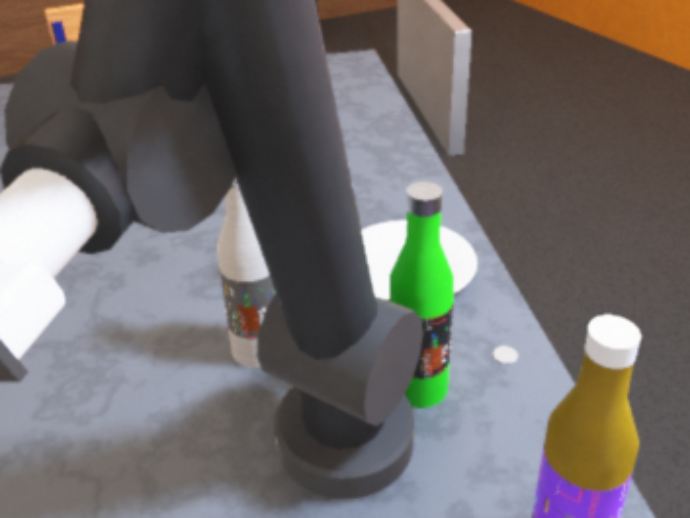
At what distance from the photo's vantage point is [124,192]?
1.229 ft

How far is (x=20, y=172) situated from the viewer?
0.375m

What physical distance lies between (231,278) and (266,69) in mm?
362

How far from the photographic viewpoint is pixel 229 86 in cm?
38.2

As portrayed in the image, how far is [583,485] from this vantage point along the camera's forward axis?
0.511 metres

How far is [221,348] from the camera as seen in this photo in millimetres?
797

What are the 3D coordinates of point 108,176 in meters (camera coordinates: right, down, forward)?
(-0.123, -0.043, 0.365)

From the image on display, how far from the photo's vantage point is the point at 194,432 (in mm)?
704

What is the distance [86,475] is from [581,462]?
1.417 feet

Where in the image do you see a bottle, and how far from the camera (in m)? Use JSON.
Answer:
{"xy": [425, 292], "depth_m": 0.641}

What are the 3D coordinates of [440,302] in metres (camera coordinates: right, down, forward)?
(0.085, 0.037, 0.650)

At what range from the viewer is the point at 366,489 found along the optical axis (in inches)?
25.05

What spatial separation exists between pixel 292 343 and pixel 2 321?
1.039 ft

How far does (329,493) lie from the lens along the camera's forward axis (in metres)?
0.637

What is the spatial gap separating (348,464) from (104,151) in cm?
37.2
